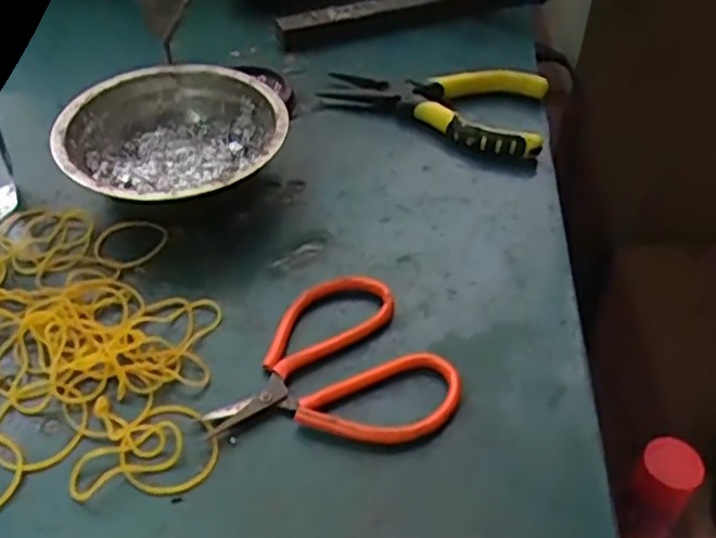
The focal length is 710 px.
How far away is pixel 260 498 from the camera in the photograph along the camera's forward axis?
288 mm

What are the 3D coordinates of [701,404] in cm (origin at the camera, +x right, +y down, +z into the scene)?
(51.5, 20.3, 106.6)

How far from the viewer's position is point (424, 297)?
1.204 ft

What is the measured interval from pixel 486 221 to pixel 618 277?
56.4cm

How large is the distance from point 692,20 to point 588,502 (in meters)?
0.458

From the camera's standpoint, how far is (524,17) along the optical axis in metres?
0.540

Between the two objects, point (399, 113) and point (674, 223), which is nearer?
point (399, 113)

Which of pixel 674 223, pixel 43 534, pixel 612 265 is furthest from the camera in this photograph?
pixel 612 265

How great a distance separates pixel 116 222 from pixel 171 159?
0.155 ft

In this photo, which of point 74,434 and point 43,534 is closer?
point 43,534

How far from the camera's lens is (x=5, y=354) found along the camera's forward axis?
0.333m

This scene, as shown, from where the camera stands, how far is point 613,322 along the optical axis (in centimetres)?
98.2

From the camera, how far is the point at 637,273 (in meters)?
0.892

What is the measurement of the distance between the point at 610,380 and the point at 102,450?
91.5 centimetres

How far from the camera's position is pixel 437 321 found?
1.169ft

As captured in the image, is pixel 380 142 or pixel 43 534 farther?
pixel 380 142

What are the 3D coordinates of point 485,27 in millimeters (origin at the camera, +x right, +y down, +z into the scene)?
(97, -183, 538)

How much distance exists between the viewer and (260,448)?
30.4 centimetres

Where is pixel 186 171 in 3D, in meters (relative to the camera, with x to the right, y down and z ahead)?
(-0.098, -0.055, 0.404)

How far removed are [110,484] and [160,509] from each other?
0.024 metres

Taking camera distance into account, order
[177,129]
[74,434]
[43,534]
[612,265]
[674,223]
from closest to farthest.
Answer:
[43,534]
[74,434]
[177,129]
[674,223]
[612,265]

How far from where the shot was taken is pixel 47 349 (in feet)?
1.079

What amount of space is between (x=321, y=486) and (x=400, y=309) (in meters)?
0.102
